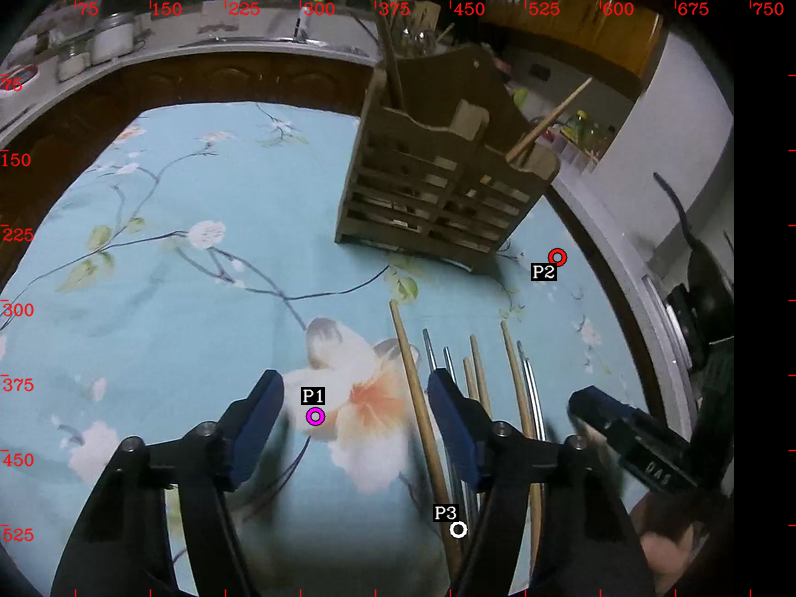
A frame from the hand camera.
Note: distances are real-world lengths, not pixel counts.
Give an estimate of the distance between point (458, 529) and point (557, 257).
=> Best guess: 37.6 cm.
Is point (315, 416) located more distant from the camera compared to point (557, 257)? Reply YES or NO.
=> NO
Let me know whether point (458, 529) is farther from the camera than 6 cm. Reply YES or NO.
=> YES
